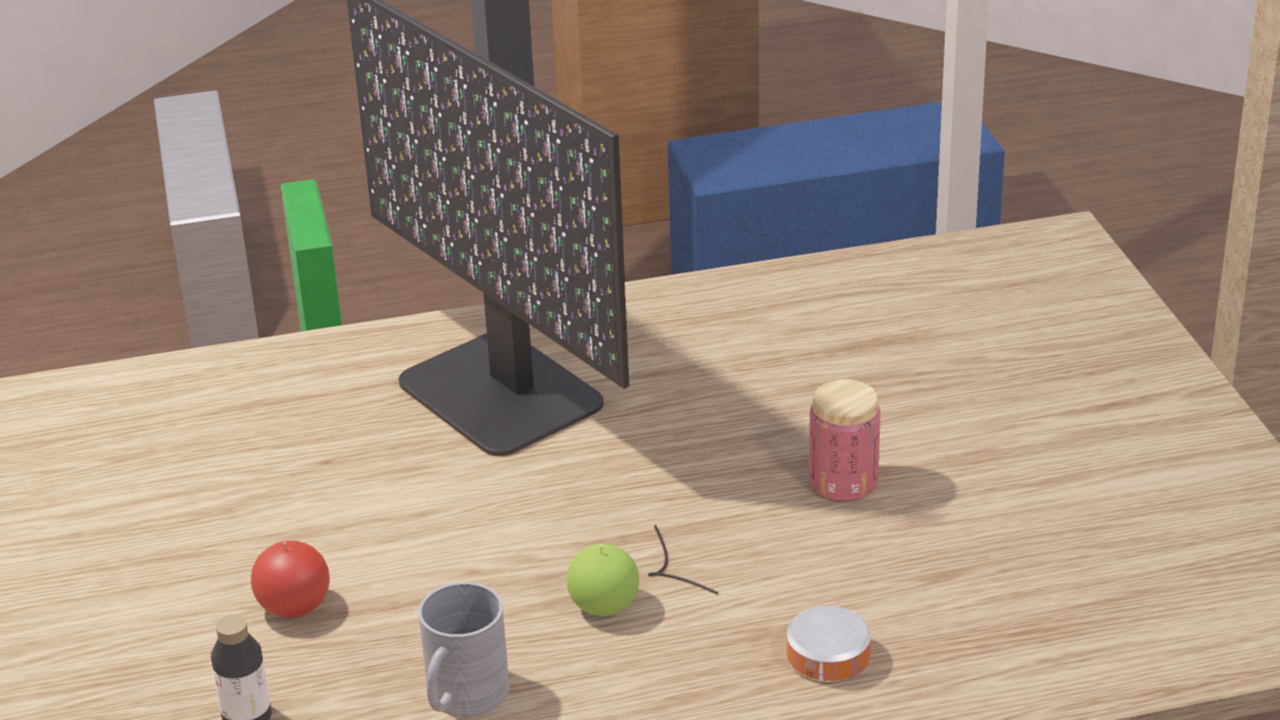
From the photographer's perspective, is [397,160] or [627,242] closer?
[397,160]

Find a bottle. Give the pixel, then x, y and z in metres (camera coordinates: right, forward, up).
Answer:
(239,672), at (-0.389, 2.203, -0.303)

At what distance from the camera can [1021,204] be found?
4.615m

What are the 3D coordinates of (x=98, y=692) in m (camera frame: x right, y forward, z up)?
(-0.549, 2.302, -0.337)

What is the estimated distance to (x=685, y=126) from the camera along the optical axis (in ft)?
14.756

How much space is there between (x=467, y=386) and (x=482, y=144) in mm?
338

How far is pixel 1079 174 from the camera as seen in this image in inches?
185.41

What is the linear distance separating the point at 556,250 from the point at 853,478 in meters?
0.412

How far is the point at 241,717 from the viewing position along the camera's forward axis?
7.331ft

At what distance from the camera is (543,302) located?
2.546m

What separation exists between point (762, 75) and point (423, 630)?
309.4cm

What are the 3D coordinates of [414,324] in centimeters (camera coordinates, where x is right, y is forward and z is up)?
(-28.4, 285.8, 4.5)

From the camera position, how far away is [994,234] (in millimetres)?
2994

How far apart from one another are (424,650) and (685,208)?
6.845 ft

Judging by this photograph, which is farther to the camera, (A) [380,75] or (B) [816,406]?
(A) [380,75]

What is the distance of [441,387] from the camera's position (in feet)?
8.926

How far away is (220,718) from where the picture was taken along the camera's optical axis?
89.11 inches

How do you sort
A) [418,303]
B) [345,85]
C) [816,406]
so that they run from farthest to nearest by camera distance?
[345,85] > [418,303] > [816,406]
